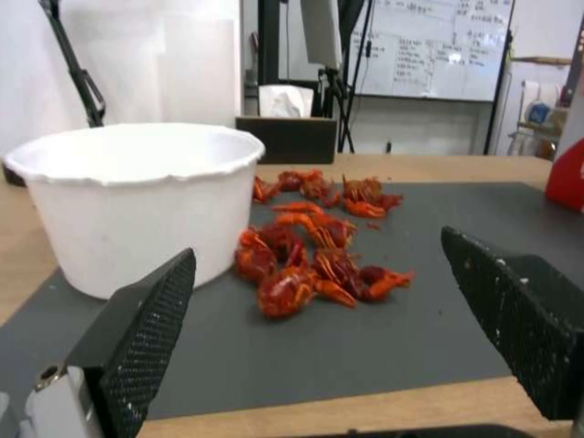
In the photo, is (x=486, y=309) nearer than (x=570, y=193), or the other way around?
(x=486, y=309)

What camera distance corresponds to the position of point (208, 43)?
64.5 cm

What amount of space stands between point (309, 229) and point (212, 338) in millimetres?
156

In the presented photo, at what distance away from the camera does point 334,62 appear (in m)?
1.232

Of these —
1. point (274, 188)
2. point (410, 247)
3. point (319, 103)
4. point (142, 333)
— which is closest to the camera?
point (142, 333)

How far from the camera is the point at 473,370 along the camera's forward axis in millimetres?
213

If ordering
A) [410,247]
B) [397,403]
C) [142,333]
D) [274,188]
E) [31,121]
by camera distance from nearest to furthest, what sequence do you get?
[142,333] < [397,403] < [410,247] < [274,188] < [31,121]

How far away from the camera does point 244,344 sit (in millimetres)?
227

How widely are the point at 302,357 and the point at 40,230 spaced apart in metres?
0.362

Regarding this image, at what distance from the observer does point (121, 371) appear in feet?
0.241

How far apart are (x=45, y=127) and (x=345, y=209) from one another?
711 mm

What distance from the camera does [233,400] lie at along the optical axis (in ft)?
0.619

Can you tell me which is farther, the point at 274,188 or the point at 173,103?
the point at 173,103

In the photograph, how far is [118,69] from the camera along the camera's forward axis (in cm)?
67.7

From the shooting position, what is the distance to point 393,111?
291.7 centimetres

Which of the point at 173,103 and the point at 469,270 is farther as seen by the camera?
the point at 173,103

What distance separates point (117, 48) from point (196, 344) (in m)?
0.656

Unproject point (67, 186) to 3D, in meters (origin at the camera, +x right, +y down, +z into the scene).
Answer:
(-0.160, -0.020, 0.212)

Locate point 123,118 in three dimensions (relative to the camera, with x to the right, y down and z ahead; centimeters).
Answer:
(-40.0, -18.9, 70.6)

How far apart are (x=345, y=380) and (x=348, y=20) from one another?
1279 mm

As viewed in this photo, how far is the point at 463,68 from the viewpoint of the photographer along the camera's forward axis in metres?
2.640

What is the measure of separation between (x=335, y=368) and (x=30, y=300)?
0.873 ft

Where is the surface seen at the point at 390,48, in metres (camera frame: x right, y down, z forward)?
(0.849, -1.107, 2.471)
